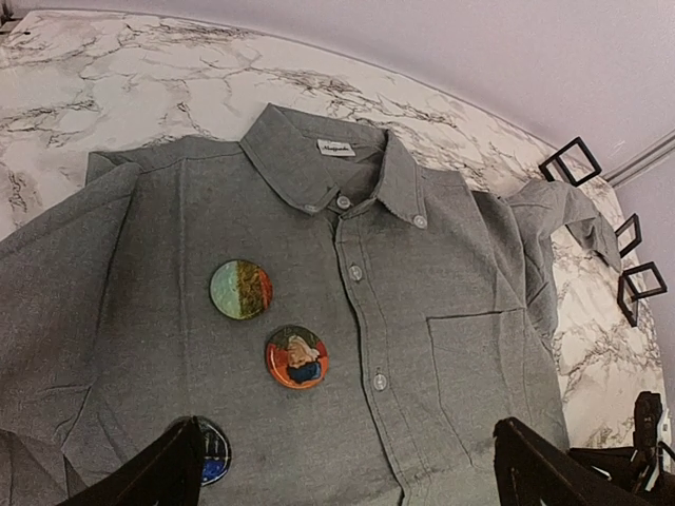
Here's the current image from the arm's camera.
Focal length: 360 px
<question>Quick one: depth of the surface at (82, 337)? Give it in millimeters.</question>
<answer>It's about 184 millimeters away.</answer>
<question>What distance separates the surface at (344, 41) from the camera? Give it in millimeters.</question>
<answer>About 405 millimeters from the camera.</answer>
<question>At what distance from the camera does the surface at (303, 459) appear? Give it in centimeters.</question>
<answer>About 21.3 centimeters.</answer>
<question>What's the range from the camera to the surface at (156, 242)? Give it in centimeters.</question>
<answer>That's 22.9 centimeters.</answer>
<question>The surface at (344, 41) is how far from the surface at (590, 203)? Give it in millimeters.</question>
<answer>They're about 448 millimeters apart.</answer>
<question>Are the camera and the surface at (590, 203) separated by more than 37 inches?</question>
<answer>no</answer>
